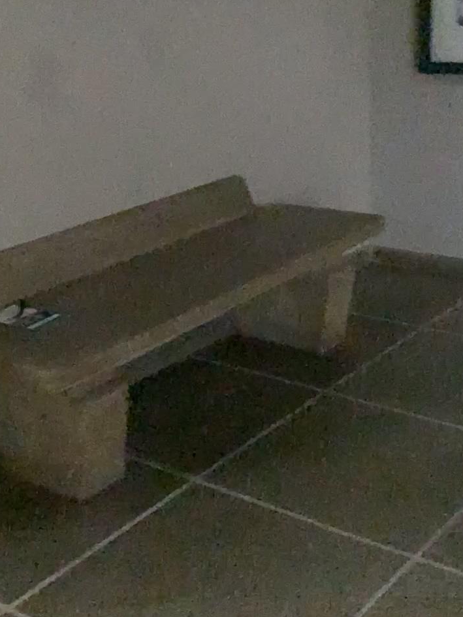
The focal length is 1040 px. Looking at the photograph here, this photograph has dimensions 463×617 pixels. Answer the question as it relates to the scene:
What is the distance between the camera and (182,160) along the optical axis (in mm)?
3669

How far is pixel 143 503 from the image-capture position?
285cm

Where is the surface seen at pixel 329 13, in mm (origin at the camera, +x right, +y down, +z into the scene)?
(399, -1200, 4177)

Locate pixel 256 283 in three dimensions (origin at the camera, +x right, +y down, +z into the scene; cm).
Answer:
(8, -8, 325)

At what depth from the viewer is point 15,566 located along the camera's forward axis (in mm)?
2570

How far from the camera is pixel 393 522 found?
2.71 m

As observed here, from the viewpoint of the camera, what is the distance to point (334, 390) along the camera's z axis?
348 cm

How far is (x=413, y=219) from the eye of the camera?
4.68m

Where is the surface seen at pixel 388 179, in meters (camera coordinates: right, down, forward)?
(0.71, -0.58, 4.67)

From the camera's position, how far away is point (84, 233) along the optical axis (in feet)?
10.8

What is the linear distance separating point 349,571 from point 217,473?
1.97 ft

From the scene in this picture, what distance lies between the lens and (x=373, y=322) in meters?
4.02

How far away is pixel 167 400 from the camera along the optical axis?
3.44 meters

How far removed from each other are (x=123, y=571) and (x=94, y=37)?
1630 millimetres
